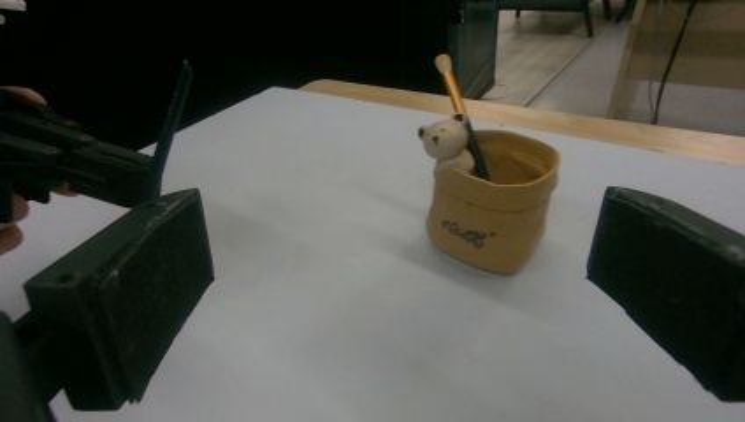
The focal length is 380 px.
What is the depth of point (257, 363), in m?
0.237
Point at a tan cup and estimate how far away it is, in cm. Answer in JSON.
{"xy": [487, 213], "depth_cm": 23.8}
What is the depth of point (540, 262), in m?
0.272
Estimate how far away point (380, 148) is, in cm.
43.5
